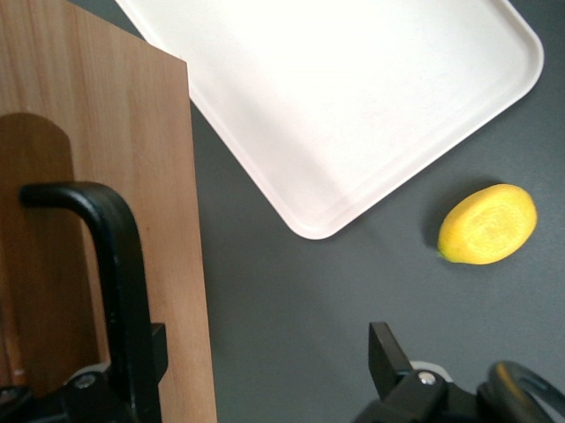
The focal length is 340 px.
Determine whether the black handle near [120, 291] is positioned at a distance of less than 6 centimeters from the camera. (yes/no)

no

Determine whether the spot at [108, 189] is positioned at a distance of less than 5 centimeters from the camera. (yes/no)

no

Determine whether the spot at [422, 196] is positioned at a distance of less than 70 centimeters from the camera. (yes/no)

yes

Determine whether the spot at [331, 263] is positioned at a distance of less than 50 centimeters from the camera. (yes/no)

yes

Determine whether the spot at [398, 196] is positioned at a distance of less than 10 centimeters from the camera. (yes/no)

no

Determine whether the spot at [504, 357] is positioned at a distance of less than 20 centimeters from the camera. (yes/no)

no

